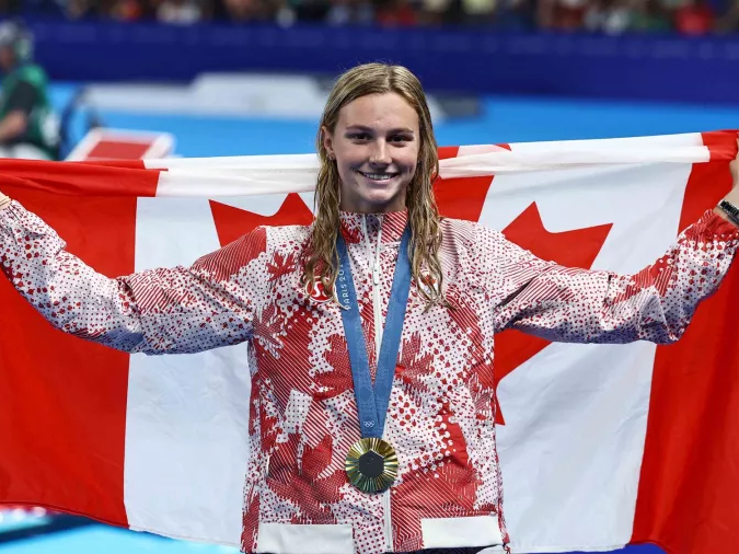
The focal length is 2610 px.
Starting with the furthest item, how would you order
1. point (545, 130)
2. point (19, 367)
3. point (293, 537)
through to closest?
point (545, 130) → point (19, 367) → point (293, 537)

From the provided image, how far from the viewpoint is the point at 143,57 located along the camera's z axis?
1629 inches

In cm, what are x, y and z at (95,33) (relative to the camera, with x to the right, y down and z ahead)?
(-441, -393, 4201)

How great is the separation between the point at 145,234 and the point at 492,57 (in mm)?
33025

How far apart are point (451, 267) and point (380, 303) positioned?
0.23 m

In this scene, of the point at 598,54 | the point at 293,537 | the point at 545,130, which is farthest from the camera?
the point at 598,54

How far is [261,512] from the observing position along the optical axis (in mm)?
5178

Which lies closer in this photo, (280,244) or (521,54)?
(280,244)

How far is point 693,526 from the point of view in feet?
21.6

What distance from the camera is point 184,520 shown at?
705 centimetres

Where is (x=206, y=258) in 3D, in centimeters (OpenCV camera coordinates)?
(-34, -4, 544)

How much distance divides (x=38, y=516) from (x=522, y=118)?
24136 millimetres

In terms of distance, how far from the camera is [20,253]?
16.9ft

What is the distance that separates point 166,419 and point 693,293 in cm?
197

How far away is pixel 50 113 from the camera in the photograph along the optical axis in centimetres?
2024

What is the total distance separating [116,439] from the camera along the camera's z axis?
6922mm

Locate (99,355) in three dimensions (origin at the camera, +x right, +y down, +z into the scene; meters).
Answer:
(-0.71, 0.21, 6.87)

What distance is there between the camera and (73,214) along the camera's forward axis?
6.73m

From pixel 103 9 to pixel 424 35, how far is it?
21.9ft

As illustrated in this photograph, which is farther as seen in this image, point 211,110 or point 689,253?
point 211,110

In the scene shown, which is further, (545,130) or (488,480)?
(545,130)

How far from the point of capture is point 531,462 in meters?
7.05

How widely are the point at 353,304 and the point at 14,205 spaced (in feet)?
2.39
